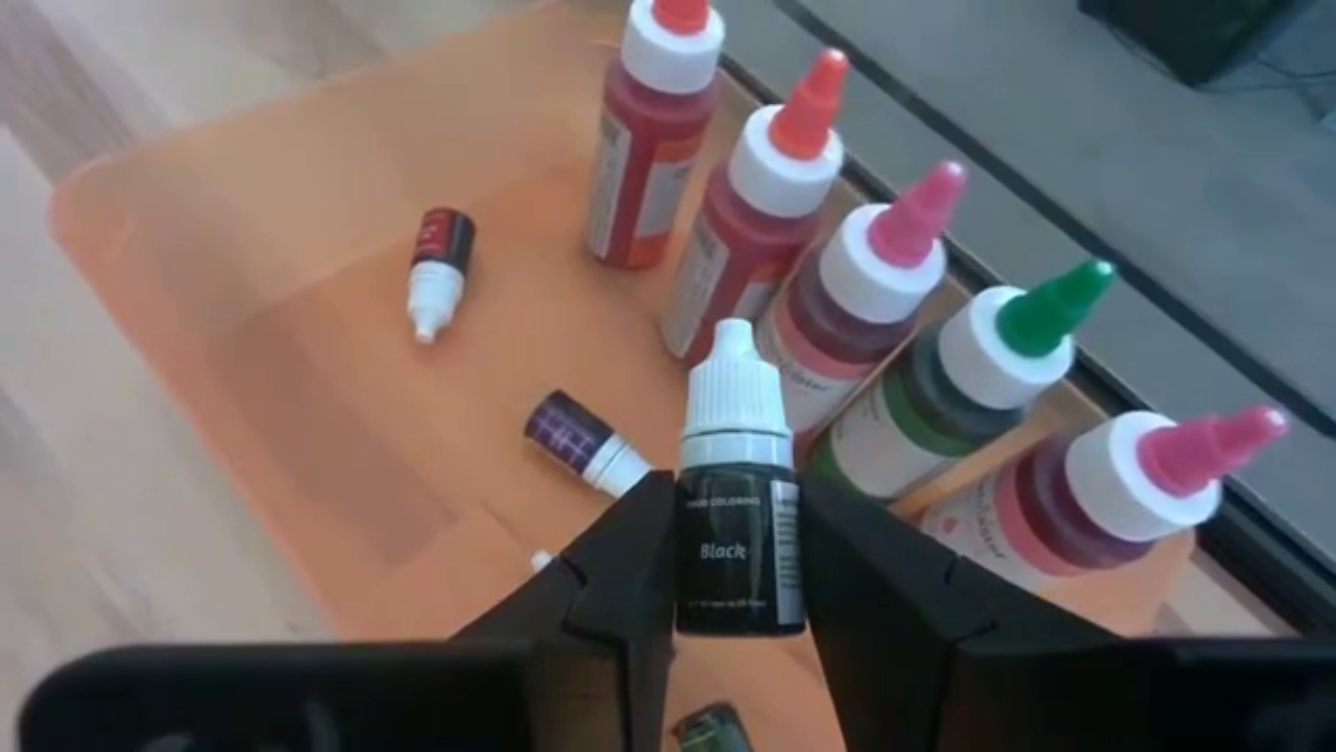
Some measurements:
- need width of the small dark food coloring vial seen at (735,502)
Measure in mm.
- It measures about 17 mm.
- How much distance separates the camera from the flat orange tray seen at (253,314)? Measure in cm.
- 22.5 cm from the camera.
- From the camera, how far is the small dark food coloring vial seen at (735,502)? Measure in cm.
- About 9.5 cm from the camera.
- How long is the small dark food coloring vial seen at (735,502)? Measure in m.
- I'd guess 0.048 m.
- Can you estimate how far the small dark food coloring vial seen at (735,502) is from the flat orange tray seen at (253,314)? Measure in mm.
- Around 201 mm.
